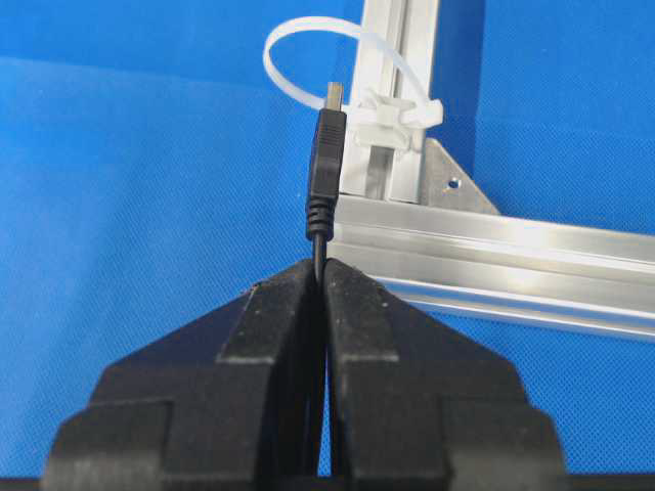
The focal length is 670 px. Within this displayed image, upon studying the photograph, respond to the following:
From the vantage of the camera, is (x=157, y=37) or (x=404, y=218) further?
(x=157, y=37)

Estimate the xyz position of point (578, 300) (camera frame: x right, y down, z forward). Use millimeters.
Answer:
(86, 15, 223)

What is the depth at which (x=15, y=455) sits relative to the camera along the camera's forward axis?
0.756 feet

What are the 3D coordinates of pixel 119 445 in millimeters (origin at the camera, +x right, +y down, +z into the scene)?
(-20, 19, 66)

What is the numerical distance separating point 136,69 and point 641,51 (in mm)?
221

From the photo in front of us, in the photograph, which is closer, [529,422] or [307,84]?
[529,422]

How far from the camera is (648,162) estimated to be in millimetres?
271

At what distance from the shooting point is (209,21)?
300 millimetres

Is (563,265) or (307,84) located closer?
(563,265)

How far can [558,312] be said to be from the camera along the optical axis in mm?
230

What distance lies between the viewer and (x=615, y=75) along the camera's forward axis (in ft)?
0.942

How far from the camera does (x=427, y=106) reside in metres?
0.233

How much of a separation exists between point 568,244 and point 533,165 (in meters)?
0.054

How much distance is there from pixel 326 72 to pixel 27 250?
144 mm

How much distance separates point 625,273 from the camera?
0.227 m

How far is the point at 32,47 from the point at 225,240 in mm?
131

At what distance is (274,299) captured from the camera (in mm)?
116
